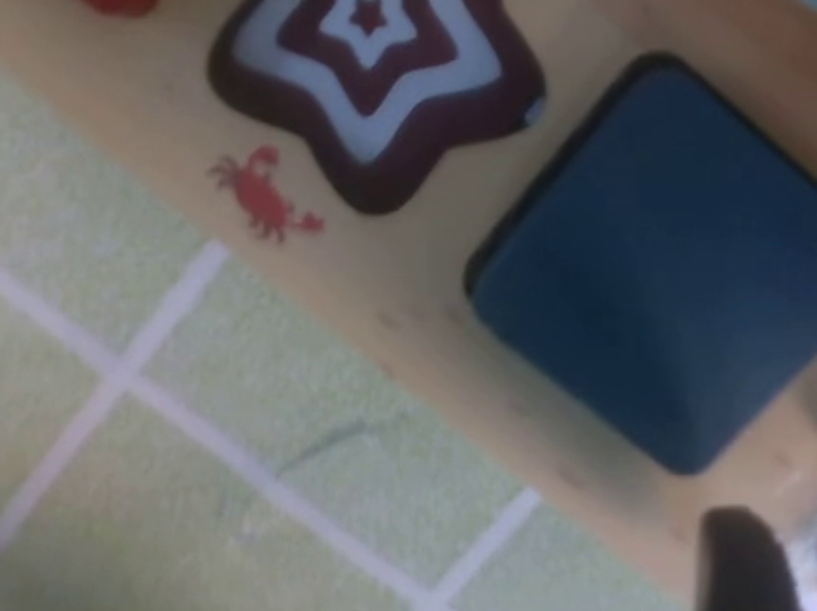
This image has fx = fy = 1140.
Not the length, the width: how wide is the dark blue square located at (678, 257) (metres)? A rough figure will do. That'd be about 0.04 m.
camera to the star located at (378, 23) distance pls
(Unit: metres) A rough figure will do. About 0.13 m.
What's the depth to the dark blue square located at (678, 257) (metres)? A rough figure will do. About 0.13 m.
